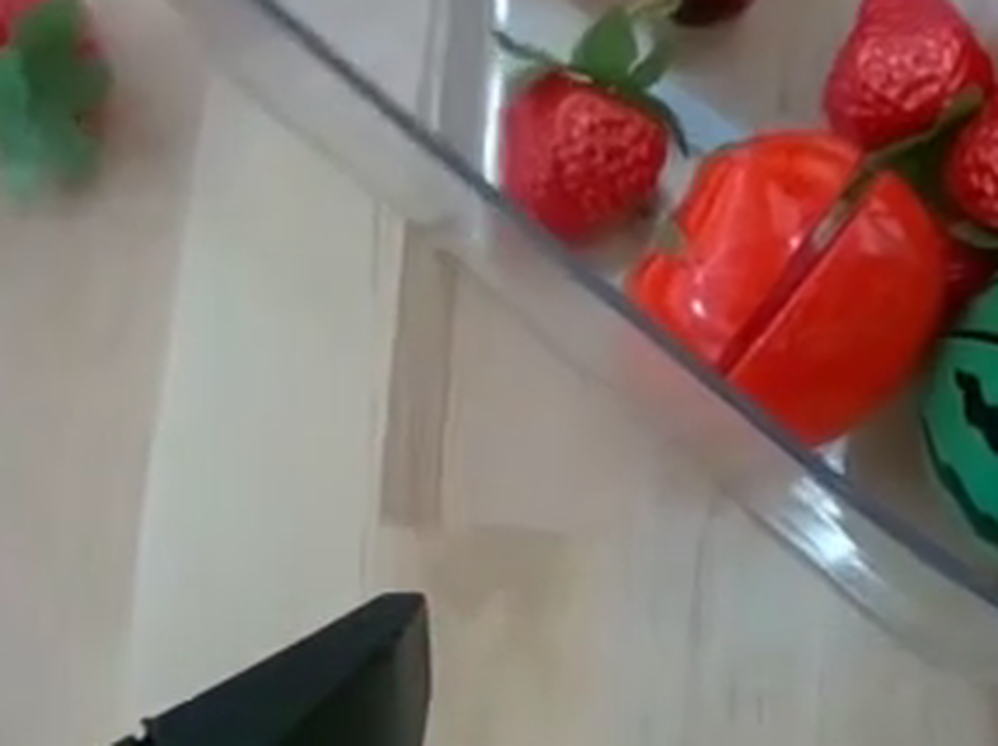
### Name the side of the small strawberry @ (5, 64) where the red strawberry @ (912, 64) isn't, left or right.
left

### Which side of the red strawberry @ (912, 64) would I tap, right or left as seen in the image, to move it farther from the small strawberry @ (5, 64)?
left

